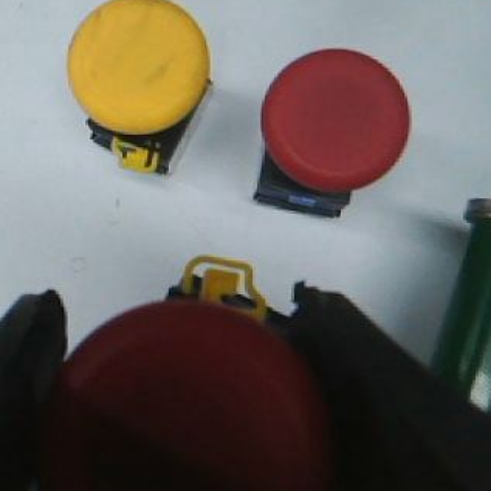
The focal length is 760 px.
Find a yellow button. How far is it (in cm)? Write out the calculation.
Location: (140, 64)
Edge pixels: (68, 65), (209, 65)
Apparent size = 209 - 68 = 141 px
Actual size ≈ 3.8 cm
Depth = focal length * actual size / apparent size = 760 * 3.8 / 141 = 20.5 cm
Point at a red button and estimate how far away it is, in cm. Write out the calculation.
Location: (336, 115)
Edge pixels: (262, 120), (409, 120)
Apparent size = 409 - 262 = 147 px
Actual size ≈ 3.8 cm
Depth = focal length * actual size / apparent size = 760 * 3.8 / 147 = 19.6 cm
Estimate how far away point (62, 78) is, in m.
0.282
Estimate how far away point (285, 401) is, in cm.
9.2
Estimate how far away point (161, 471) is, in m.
0.091
